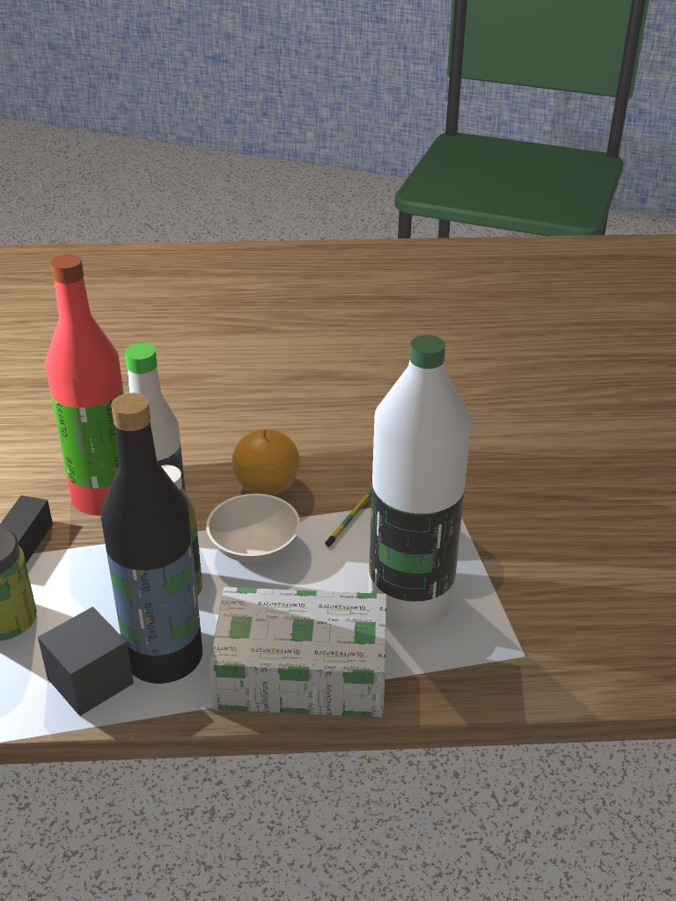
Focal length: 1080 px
### If I'm looking through this camera, how far away is the bottle located at x=83, y=390 in mm? Reply in plain English.
Looking through the camera, the bottle located at x=83, y=390 is about 1116 mm away.

### How far from the bottle located at x=83, y=390 is the spot at x=162, y=615 in mm? Reply in plain English.
The distance from the spot at x=162, y=615 to the bottle located at x=83, y=390 is 275 mm.

### closer one? the box located at x=299, y=652 / the pencil located at x=349, y=518
Reply in plain English.
Of the box located at x=299, y=652 and the pencil located at x=349, y=518, the camera is closer to the box.

### Work out which of the spot at x=82, y=681 and the spot at x=209, y=100 is closer to the camera. Reply in plain English.
Between the spot at x=82, y=681 and the spot at x=209, y=100, the one that comes first in depth is the spot at x=82, y=681.

### Give the depth of the spot at x=162, y=615 relative to the camera. Answer in mm. Reply in plain English.
The distance from the camera to the spot at x=162, y=615 is 975 mm.

